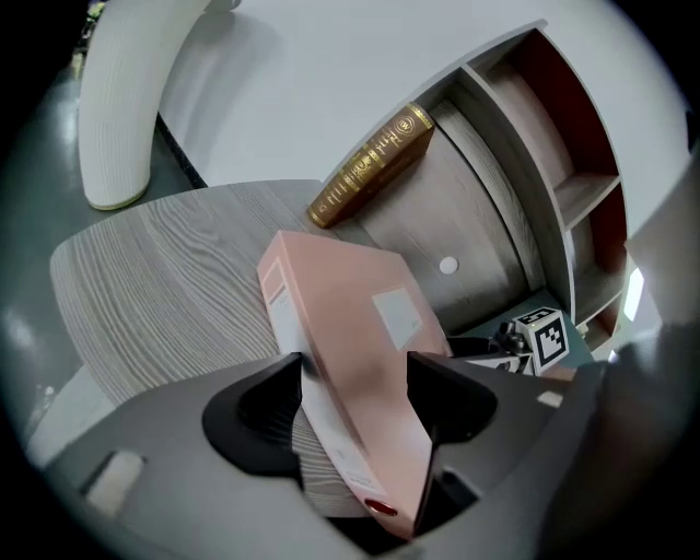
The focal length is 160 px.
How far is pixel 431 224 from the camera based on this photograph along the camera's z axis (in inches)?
13.89

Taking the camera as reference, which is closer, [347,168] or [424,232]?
[347,168]

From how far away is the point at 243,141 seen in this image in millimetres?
375

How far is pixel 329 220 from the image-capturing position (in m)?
0.25

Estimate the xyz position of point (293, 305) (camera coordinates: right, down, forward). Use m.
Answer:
(-0.039, 0.020, 0.106)

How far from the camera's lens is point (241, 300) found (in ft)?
0.40

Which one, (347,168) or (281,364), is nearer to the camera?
(281,364)

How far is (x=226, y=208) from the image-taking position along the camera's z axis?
0.493 feet

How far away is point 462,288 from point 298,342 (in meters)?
0.45

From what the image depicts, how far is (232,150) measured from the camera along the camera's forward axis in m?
0.40

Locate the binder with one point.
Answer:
(360, 338)

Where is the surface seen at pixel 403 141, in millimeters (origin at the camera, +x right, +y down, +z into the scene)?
(64, -168, 168)

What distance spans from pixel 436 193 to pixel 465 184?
6.6 cm

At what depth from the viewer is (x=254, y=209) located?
0.586 feet

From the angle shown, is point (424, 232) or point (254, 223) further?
point (424, 232)

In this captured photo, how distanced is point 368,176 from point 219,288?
215 millimetres

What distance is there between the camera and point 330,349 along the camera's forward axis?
0.304 feet

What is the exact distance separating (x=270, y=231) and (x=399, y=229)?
0.30m
